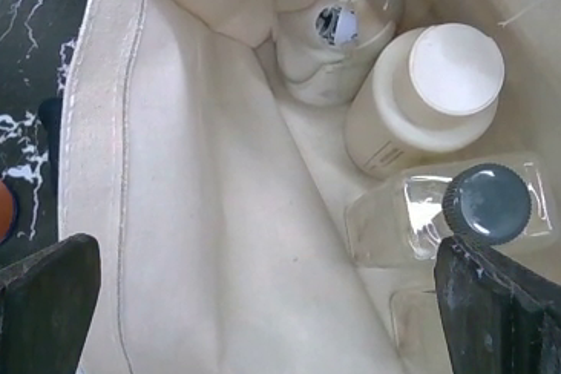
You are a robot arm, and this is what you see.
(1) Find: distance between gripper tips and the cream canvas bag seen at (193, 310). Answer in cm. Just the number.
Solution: 13.7
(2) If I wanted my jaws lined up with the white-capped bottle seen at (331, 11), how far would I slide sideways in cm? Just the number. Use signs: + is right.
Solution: 2.7
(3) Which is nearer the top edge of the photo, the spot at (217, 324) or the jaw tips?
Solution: the jaw tips
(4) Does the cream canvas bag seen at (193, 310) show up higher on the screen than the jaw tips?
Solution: no
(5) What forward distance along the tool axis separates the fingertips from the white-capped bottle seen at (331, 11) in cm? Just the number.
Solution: 19.0
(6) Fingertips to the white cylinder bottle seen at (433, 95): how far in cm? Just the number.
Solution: 16.3
